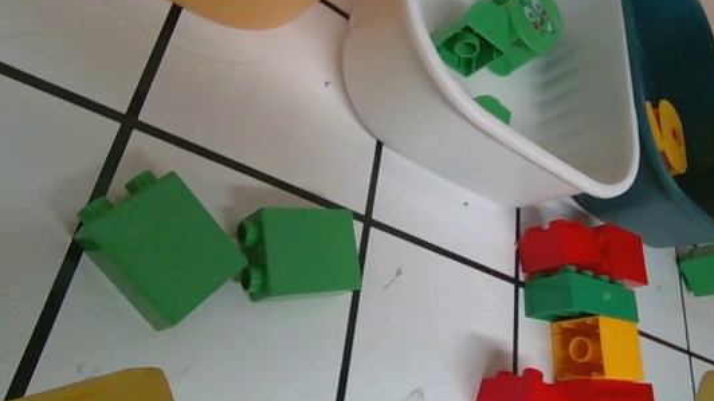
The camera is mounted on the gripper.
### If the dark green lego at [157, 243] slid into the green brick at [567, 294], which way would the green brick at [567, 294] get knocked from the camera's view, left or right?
Right

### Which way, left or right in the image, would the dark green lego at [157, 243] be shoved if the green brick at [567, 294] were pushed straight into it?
Left

